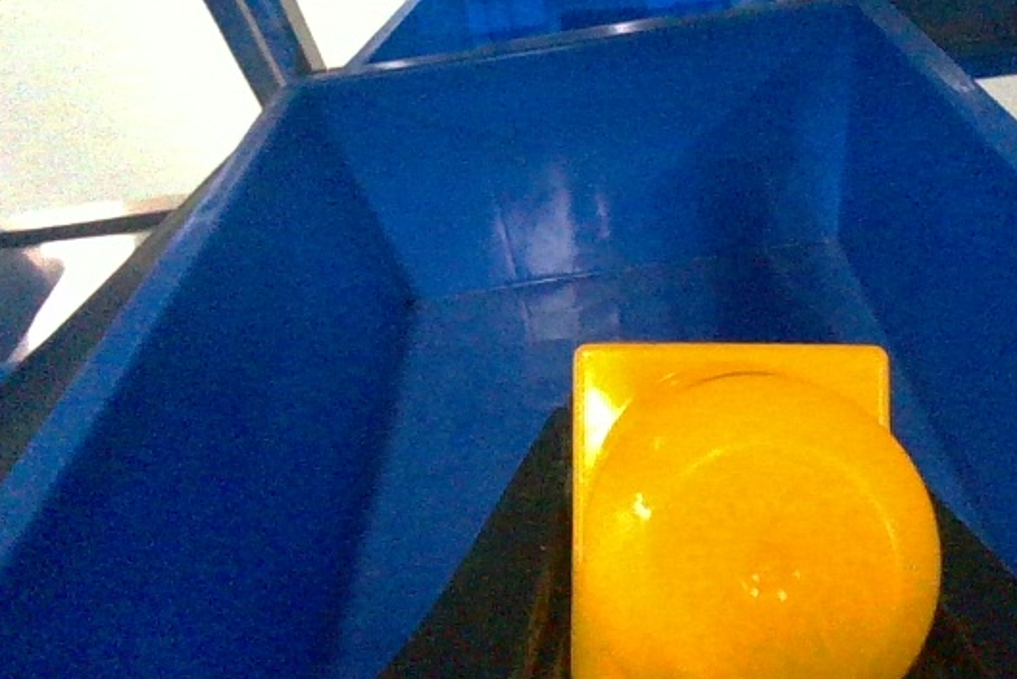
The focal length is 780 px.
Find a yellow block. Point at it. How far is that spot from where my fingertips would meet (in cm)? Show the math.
Where the fingertips would meet: at (695, 441), depth ≈ 10.0 cm
Yellow block: at (746, 537), depth ≈ 6.2 cm
Ahead = object depth − fingertip depth = 6.2 − 10.0 = -3.8 cm
Right of the fingertips ≈ 0.1 cm
Down from the fingertips ≈ -0.1 cm
Distance = √(ahead² + right² + down²) = √((-3.8)² + 0.1² + (-0.1)²) = 3.8 cm
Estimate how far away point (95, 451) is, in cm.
24.7
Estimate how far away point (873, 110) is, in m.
0.43
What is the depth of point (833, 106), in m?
0.48
